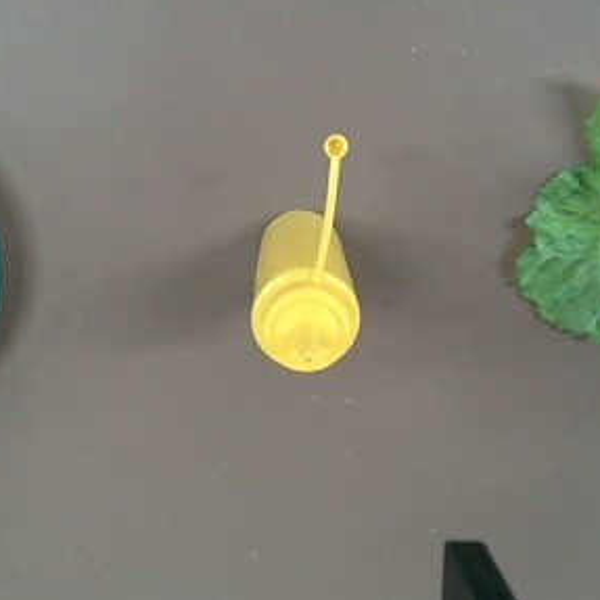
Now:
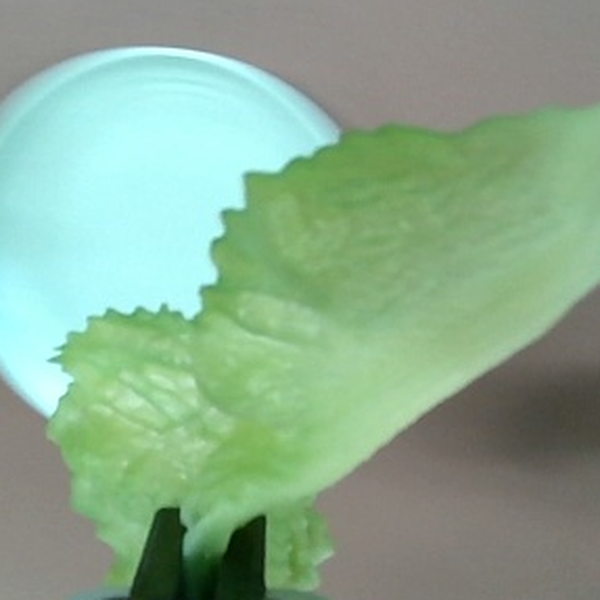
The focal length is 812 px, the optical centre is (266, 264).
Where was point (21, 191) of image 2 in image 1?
out of view
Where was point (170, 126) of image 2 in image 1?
out of view
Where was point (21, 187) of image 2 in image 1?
out of view
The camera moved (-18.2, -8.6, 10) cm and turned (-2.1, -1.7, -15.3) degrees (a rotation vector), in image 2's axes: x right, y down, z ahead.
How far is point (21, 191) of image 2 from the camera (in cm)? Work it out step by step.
Same point in image 1: out of view, so can't triangulate
Estimated depth ≈ 38.7 cm
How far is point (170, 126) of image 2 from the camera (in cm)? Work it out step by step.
Same point in image 1: out of view, so can't triangulate
Estimated depth ≈ 37.5 cm
